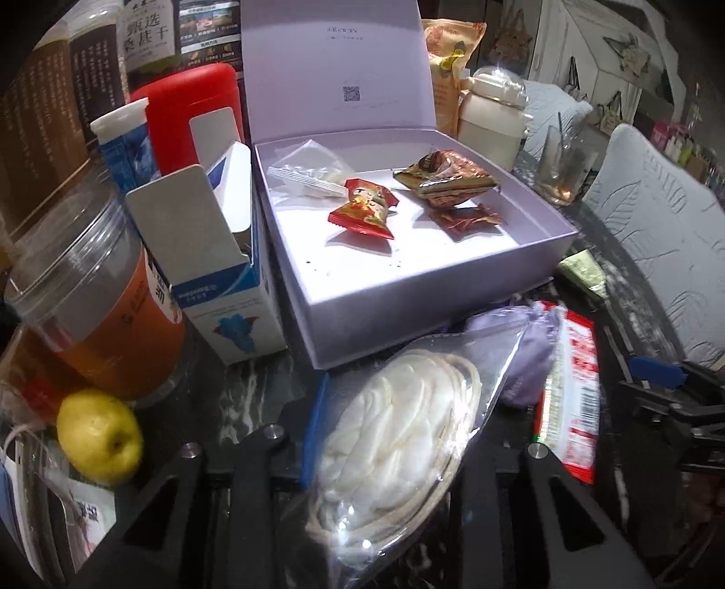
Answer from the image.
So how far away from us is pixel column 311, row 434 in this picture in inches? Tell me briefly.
Roughly 3.1 inches.
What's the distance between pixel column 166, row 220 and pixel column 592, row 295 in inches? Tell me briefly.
Roughly 12.2 inches.
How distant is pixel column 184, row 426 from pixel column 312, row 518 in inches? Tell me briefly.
Around 4.2 inches, point to point.
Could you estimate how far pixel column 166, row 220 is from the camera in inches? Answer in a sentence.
The depth is 2.9 inches.
